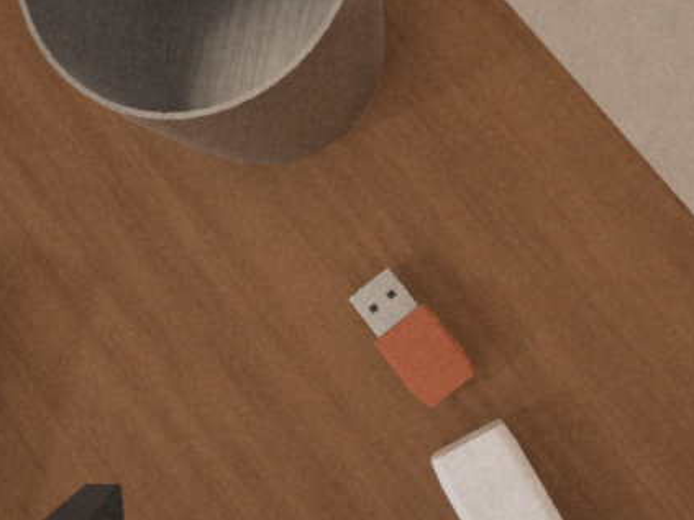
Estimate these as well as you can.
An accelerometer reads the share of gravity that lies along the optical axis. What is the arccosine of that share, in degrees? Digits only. 12
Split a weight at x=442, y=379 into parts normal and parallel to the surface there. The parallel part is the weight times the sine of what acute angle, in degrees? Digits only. 6
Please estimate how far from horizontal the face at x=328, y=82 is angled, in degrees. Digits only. 88
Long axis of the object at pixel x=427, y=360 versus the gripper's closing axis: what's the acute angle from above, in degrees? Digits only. 50
